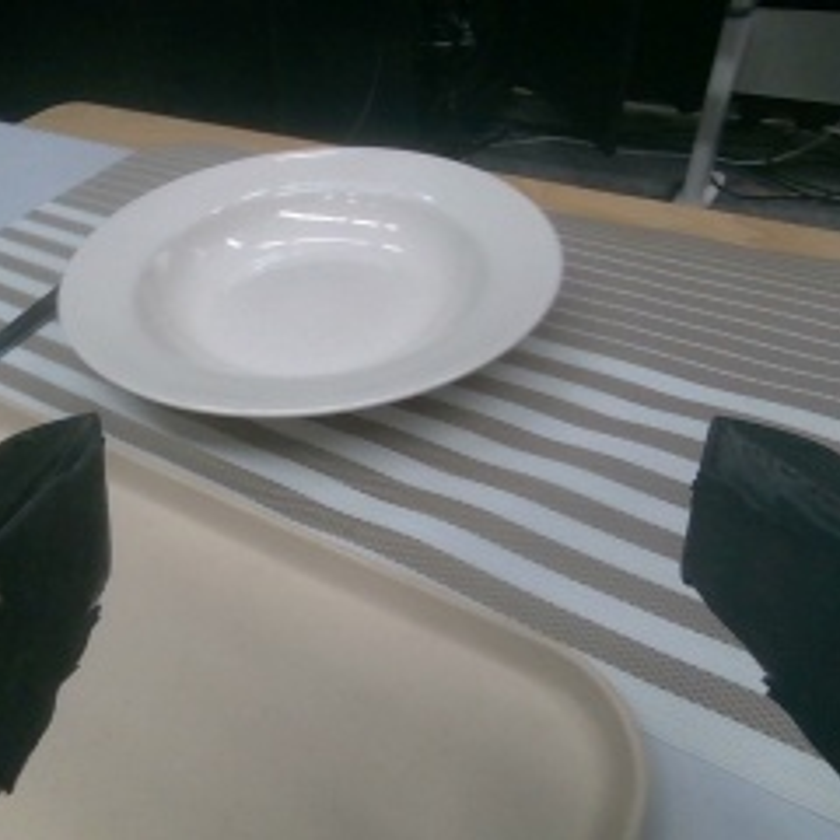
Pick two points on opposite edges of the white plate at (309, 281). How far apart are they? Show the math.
Real size ≈ 20.7 cm
Opposite edges: (64, 283), (558, 283)
Size in pixels = 558 - 64 = 494 px
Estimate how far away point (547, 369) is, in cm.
31.2
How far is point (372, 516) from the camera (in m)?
0.262
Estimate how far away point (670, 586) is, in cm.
23.2
